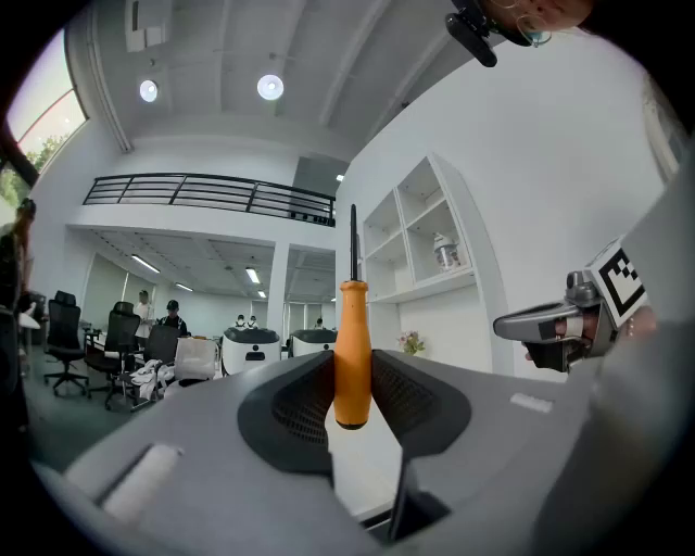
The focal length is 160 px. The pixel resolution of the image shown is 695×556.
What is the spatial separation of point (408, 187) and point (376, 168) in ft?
3.327

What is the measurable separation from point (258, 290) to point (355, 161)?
15.525ft

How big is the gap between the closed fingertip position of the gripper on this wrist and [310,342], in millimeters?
1488

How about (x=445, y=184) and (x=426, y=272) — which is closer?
(x=445, y=184)

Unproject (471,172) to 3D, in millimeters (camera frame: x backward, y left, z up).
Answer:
(-677, -656, 558)

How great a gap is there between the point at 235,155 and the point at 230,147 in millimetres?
352

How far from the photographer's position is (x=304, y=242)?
8.027ft

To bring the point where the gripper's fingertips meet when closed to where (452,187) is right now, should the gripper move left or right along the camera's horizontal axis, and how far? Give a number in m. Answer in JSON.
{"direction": "right", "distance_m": 0.429}

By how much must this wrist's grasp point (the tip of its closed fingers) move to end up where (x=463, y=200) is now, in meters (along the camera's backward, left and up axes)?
(-0.482, -0.481, 0.378)

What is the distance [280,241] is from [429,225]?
211.0cm

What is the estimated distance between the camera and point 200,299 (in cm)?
441.2

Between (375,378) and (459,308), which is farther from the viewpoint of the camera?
(459,308)

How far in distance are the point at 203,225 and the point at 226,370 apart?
2070mm

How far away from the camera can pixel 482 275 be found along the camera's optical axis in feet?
1.492

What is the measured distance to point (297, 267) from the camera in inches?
136.76

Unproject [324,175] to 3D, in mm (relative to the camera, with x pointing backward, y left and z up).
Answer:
(-3977, 697, 2684)

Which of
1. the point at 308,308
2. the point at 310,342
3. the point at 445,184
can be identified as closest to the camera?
the point at 445,184

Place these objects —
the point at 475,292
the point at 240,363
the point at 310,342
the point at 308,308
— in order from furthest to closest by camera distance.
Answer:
the point at 308,308 > the point at 310,342 > the point at 240,363 > the point at 475,292

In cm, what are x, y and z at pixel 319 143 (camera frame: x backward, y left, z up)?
(-324.1, 71.8, 311.7)

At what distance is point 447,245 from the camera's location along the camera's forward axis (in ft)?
1.902

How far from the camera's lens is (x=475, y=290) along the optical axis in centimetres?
66.5

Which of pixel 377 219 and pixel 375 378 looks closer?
pixel 375 378

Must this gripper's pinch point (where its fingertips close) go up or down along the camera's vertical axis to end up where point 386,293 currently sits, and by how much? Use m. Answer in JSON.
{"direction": "down", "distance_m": 0.075}

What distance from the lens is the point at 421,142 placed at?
1010 mm

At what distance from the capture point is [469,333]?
655 mm

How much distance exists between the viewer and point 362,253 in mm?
1174

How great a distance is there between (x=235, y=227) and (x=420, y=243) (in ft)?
8.104
